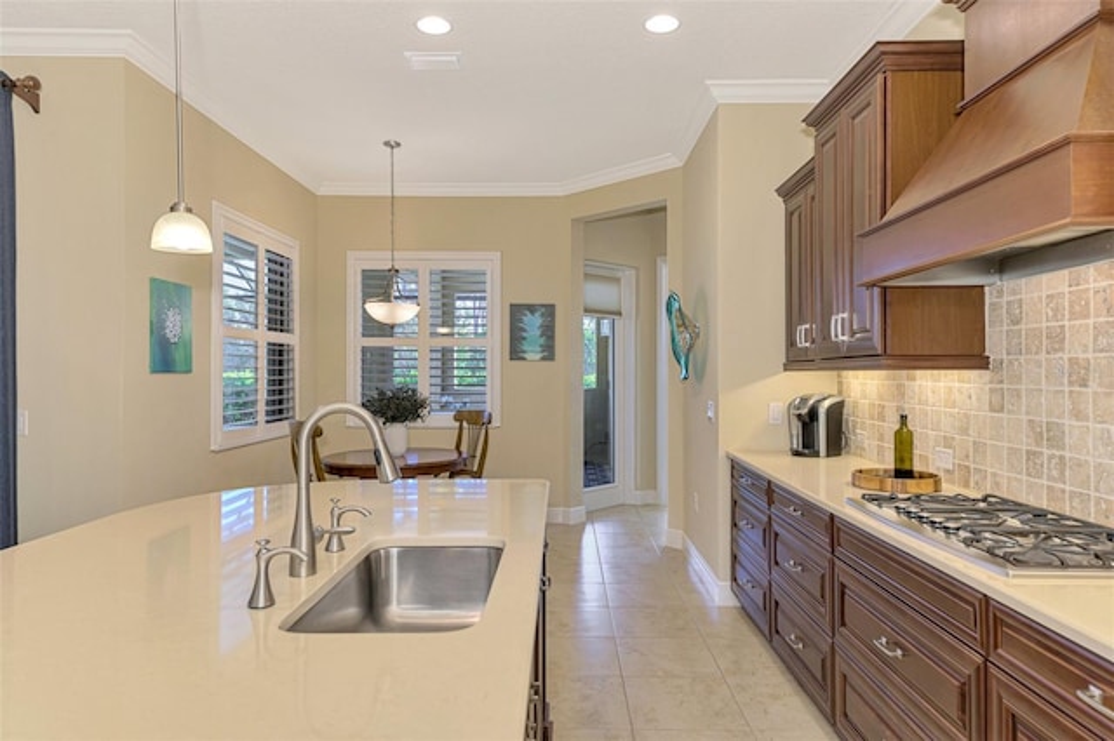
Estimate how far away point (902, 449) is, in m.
2.602
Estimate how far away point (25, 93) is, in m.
3.102
